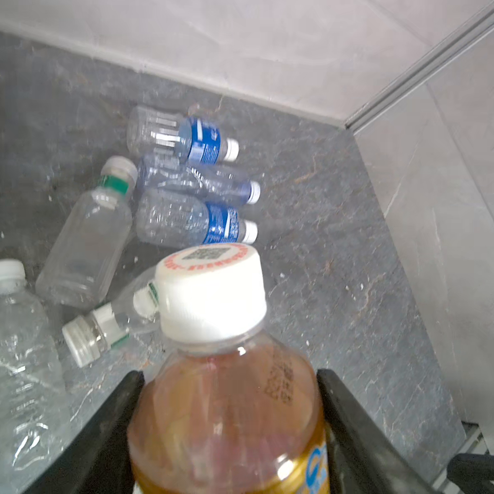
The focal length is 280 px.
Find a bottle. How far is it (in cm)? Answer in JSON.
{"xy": [78, 271], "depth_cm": 26.6}
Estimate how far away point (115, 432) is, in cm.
6.7
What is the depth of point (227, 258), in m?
0.078
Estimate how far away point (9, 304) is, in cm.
25.7
